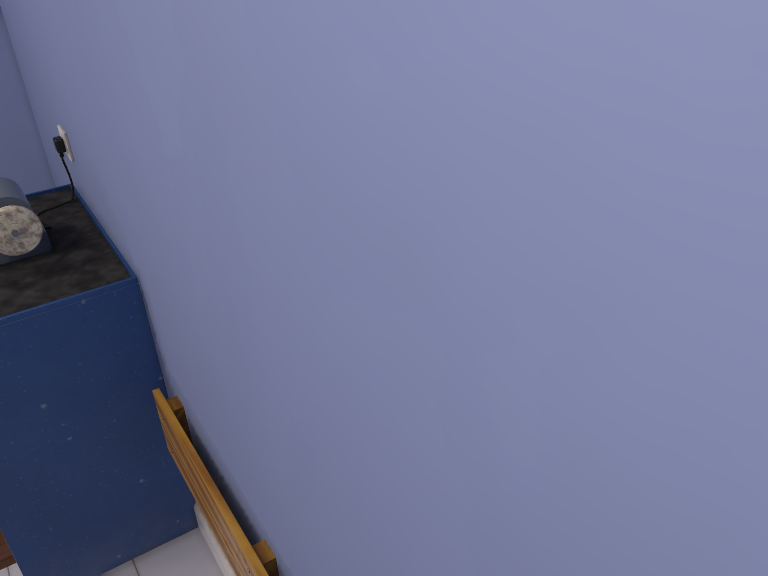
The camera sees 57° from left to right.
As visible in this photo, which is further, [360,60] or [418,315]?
[418,315]

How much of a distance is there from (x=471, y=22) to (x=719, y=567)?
0.310 m

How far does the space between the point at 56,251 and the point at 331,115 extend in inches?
56.79

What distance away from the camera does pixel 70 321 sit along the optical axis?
158.0cm

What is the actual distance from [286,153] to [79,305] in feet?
3.632

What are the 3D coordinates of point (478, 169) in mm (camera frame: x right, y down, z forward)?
(56, -70, 416)

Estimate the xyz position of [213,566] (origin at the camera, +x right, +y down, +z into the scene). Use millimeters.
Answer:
(-476, 777, 1959)

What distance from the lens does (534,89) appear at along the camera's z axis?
35.6 cm

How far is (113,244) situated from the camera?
1.764 metres

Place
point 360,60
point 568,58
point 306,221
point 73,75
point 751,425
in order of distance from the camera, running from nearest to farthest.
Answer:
point 751,425
point 568,58
point 360,60
point 306,221
point 73,75

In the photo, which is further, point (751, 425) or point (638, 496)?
point (638, 496)

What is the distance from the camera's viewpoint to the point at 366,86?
1.624 ft

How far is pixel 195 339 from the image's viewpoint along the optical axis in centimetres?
129.8

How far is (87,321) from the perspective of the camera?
1.602 meters

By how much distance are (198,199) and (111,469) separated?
3.687 feet

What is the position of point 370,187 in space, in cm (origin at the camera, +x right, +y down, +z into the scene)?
(-1.0, -7.7, 53.7)

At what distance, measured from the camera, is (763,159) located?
26.6 centimetres

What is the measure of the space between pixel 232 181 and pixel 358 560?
48.7cm

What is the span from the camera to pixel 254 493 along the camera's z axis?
1.287m

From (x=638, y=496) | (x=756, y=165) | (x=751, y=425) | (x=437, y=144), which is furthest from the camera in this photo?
(x=437, y=144)

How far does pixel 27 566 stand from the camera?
180.1cm

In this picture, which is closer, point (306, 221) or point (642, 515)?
point (642, 515)

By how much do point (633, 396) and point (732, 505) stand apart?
0.220 ft
